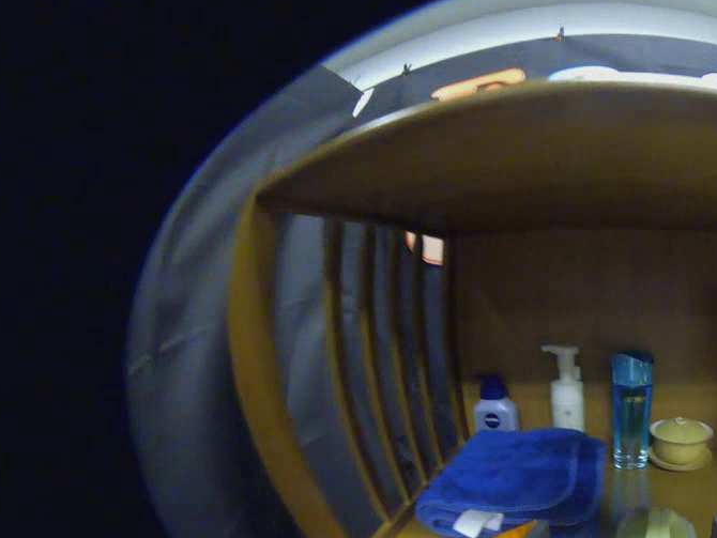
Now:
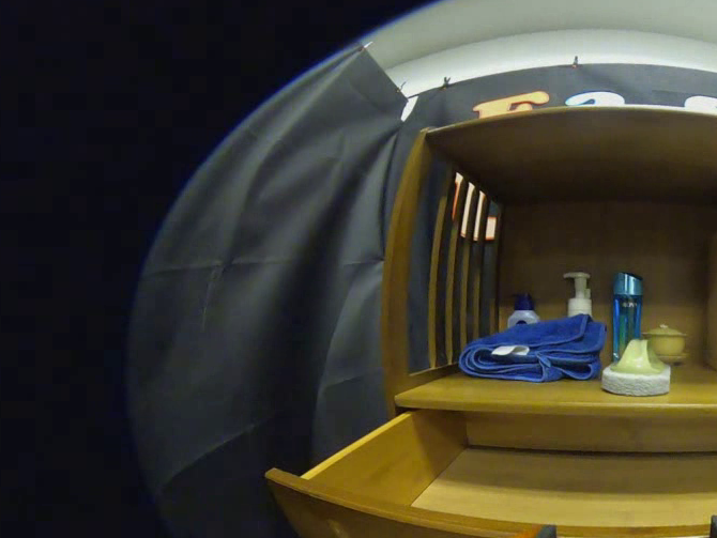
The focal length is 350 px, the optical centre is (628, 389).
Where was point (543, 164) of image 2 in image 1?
[488, 192]
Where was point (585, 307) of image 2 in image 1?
[574, 397]
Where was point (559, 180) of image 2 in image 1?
[522, 209]
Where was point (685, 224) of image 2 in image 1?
[714, 264]
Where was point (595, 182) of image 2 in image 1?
[581, 210]
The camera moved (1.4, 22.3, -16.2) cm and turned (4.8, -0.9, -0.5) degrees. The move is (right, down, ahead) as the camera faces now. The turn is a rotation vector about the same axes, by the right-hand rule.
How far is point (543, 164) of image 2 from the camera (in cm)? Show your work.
Match in image 1: (488, 192)
Lens distortion: too large to triangulate
Depth by eye ≈ 42.3 cm
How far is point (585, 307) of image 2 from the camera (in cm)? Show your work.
Match in image 1: (574, 397)
Lens distortion: too large to triangulate
Depth by eye ≈ 63.3 cm
